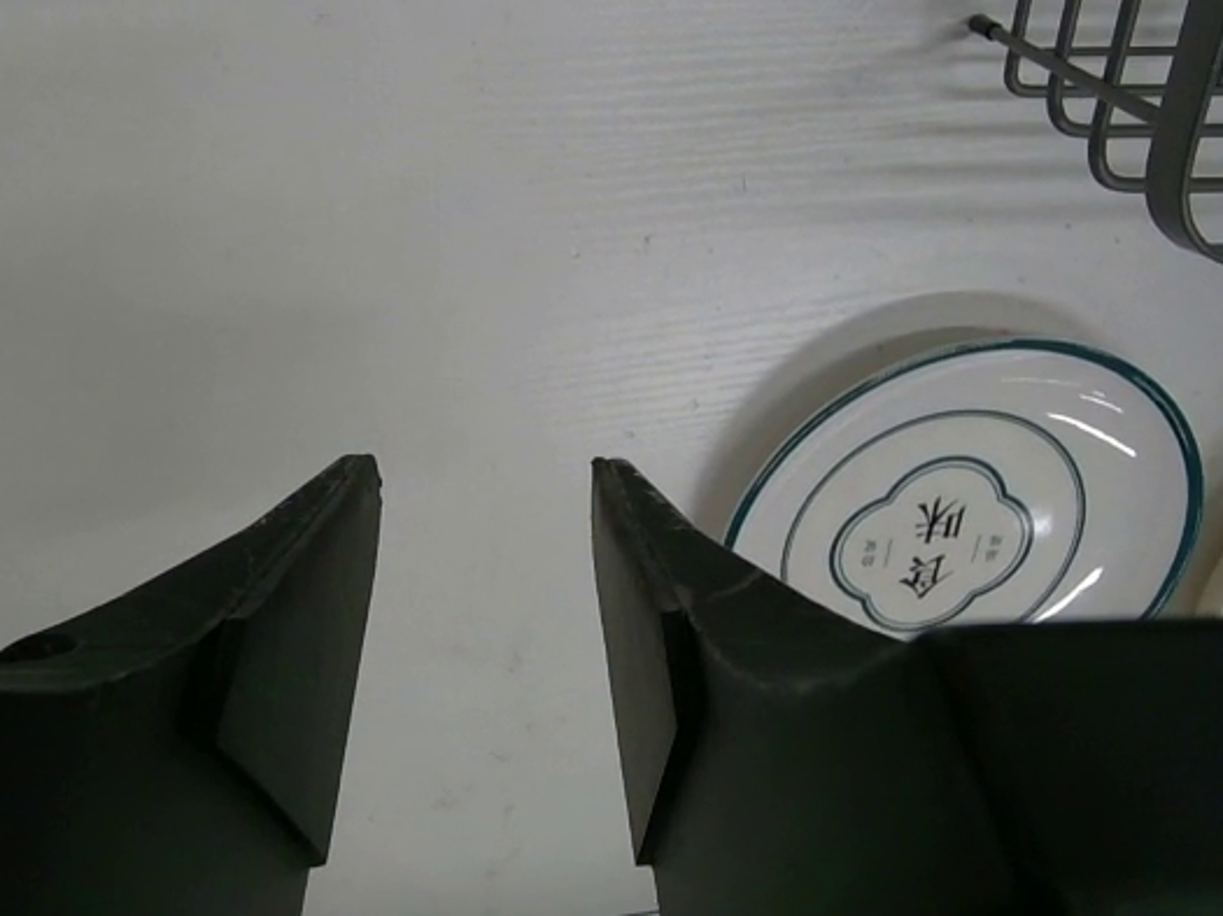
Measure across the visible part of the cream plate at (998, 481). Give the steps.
True size ≈ 17.0 cm
Edge pixels: (741, 507), (1198, 467)
Size in pixels = √((1198 − 741)² + (507 − 467)²) = 459 px
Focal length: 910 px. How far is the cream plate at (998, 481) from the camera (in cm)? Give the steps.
Distance from the camera = focal length × true size ÷ size in pixels = 910 × 17.0 ÷ 459 = 33.7 cm
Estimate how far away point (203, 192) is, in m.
0.270
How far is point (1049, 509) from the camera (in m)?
0.341
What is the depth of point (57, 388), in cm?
29.2
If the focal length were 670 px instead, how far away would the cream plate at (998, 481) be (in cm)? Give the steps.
Distance from the camera = focal length × true size ÷ size in pixels = 670 × 17.0 ÷ 459 = 24.8 cm
